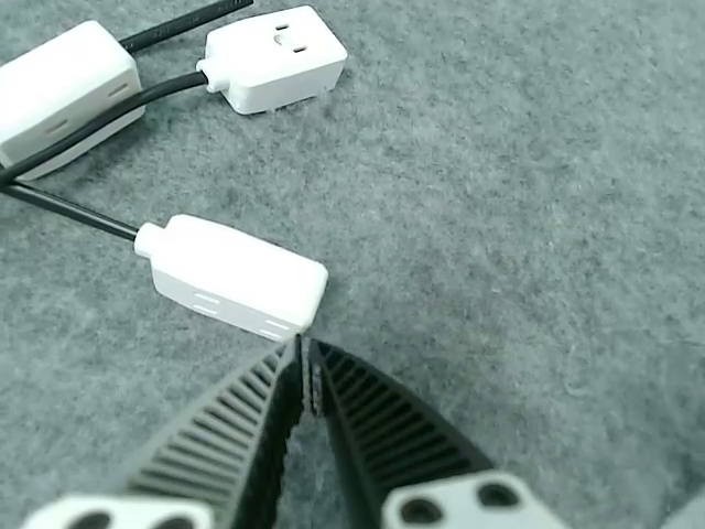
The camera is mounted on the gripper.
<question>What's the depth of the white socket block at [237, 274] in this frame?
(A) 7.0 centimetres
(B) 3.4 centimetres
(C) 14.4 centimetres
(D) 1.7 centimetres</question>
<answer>C</answer>
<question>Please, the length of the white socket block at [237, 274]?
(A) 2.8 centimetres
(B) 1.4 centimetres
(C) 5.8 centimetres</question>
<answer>C</answer>
